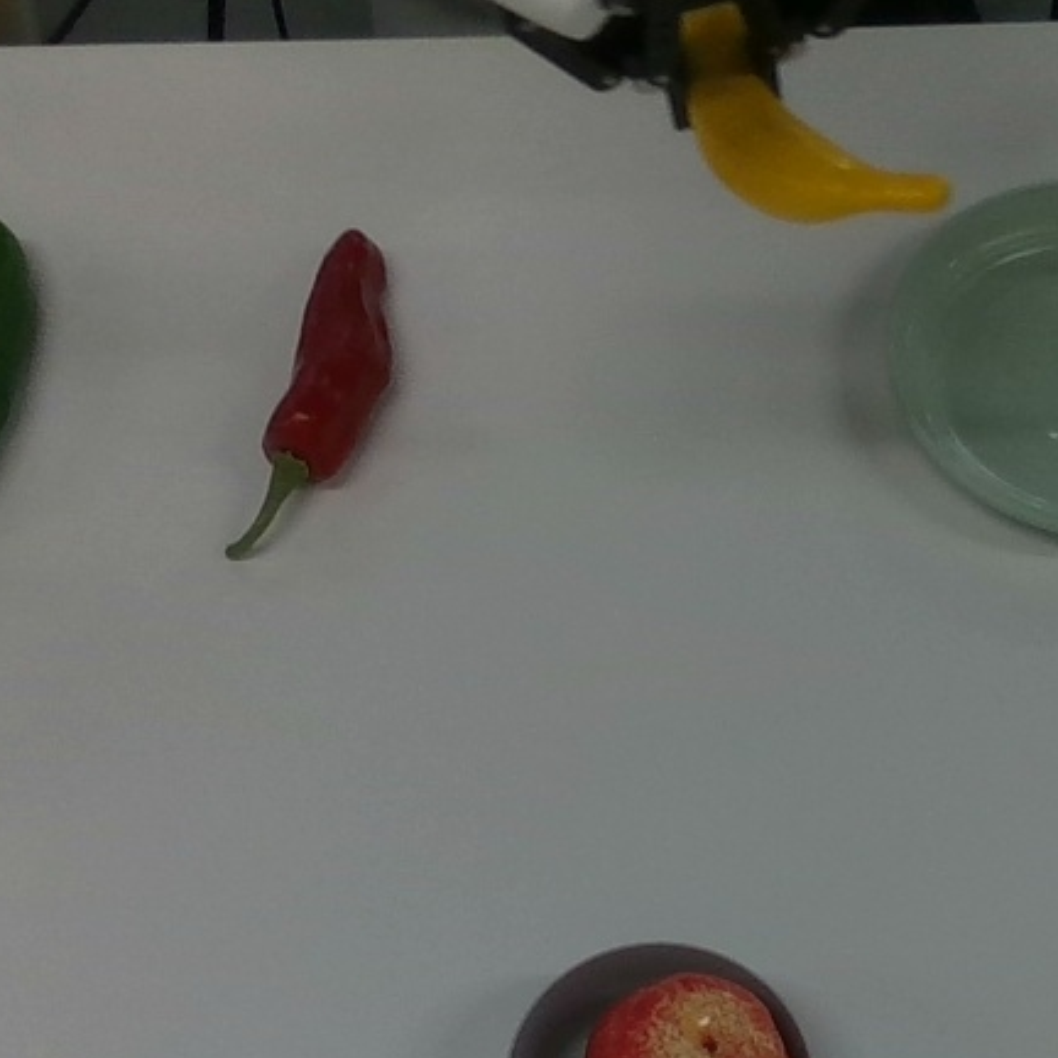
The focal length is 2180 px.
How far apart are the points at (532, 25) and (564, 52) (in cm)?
2.1
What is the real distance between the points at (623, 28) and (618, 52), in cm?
1.0
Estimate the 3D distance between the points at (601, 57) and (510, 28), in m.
0.043
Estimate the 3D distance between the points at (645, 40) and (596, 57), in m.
0.024
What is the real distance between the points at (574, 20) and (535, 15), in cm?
1.1
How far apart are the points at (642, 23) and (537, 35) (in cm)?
3.6
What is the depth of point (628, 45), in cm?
76.0
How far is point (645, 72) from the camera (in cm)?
76.1
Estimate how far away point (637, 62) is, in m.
0.756
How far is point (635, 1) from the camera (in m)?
0.721
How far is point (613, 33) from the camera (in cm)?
75.9
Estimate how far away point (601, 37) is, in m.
0.758
